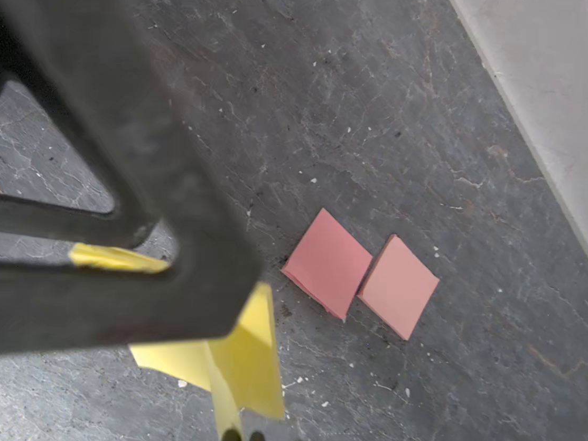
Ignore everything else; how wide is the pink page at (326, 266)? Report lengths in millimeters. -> 77 mm
